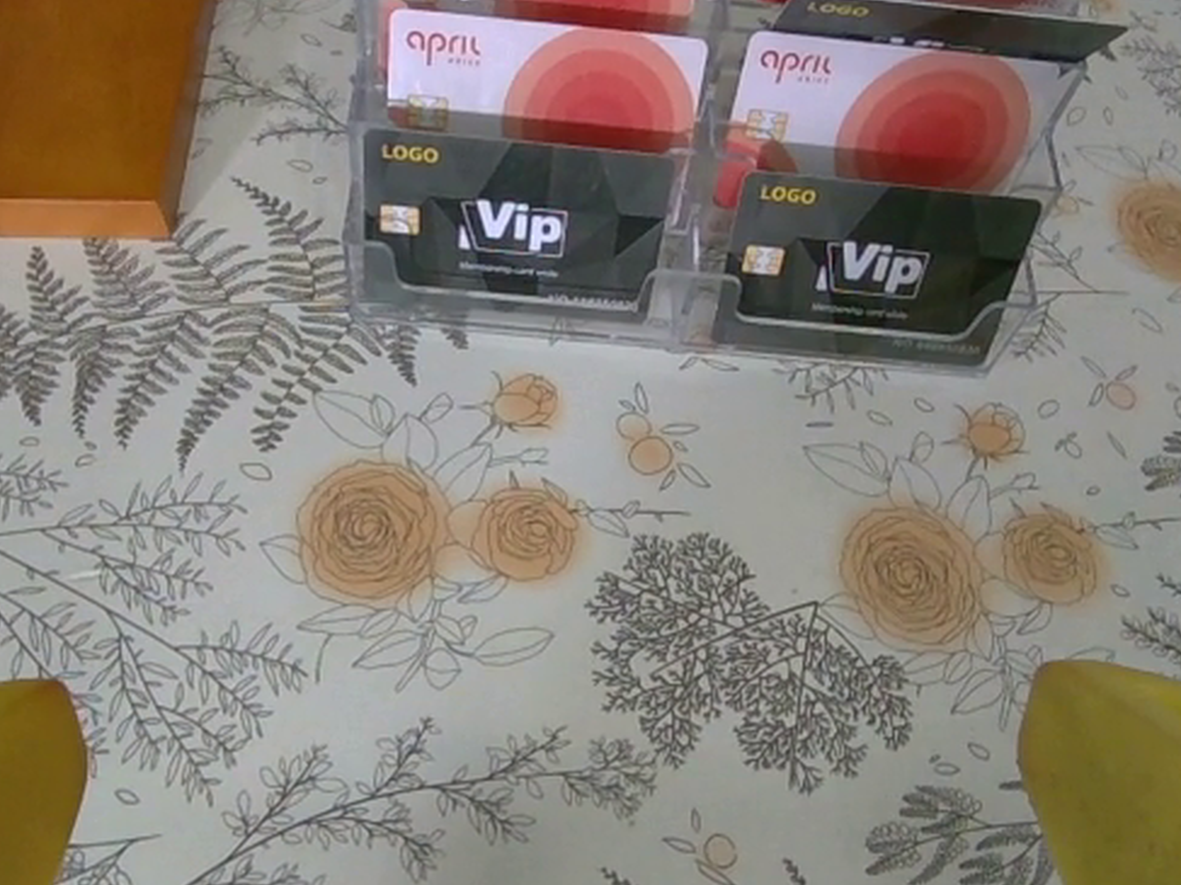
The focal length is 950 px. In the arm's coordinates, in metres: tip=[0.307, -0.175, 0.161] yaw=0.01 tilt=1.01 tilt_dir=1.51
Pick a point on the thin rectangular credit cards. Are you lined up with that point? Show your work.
Thin rectangular credit cards: at (549, 86)
Going straight down, the gripper lands at: (480, 851)
Gap right in the picture ≈ 0.013 m
Gap up in the picture ≈ 0.183 m
Picture right, in the arm's axes = (cos(yaw), sin(yaw)) = (cos(0.01), sin(0.01)) = (1.000, 0.010)
Picture up, in the arm's axes = (-sin(yaw), cos(yaw)) = (-0.010, 1.000)
Move = gap right × picture right + gap up × picture up = 0.013 × (1.000, 0.010) + 0.183 × (-0.010, 1.000) = (0.011, 0.183) m
Goal = tip + move = (0.307, -0.175) + (0.011, 0.183) = (0.318, 0.008) m
Length of the move = √(0.011² + 0.183²) = 0.183 m
Lined up (within 0.02 m)? 0.183 ≥ 0.02, so no
